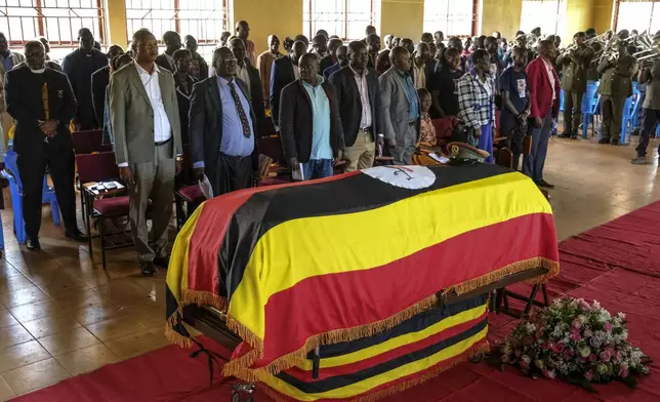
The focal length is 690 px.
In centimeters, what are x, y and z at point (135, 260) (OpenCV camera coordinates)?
(-170, 52, 604)

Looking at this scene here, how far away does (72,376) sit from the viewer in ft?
13.4

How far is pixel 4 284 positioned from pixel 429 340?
3519 millimetres

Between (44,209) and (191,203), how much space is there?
7.93ft

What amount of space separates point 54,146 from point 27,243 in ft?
3.06

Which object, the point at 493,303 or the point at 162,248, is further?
the point at 162,248

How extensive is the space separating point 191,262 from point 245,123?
2.52m

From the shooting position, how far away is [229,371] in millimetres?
3064

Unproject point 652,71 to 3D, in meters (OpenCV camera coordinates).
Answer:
(4.72, -1.90, 10.13)

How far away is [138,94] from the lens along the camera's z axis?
17.5 feet

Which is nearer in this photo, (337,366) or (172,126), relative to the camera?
(337,366)

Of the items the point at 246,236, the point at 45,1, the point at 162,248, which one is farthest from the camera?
the point at 45,1

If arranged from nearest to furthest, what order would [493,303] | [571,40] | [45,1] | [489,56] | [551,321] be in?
[551,321], [493,303], [489,56], [45,1], [571,40]

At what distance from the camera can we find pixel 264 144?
694 cm

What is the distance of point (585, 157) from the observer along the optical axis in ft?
35.5

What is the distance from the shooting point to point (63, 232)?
679 centimetres

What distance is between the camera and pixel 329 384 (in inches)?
137

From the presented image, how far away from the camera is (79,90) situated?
8.11 meters

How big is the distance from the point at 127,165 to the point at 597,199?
5.62 metres

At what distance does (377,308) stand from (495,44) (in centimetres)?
852

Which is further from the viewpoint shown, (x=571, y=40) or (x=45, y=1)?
(x=571, y=40)

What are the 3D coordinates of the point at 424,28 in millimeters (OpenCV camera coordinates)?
(2448, -4459, 17859)

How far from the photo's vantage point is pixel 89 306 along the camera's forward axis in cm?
509
